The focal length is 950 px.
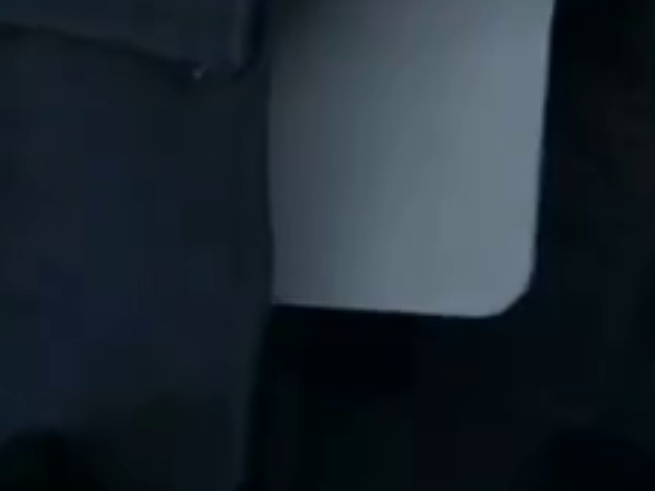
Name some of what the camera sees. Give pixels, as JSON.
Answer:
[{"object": "white label", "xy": [416, 115]}]

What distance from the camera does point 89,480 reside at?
12.3 cm

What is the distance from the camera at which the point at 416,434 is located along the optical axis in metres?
0.138

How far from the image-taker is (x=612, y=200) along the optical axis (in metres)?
0.147

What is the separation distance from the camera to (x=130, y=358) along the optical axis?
124 mm

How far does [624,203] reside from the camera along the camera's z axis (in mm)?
147

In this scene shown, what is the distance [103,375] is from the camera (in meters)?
0.126
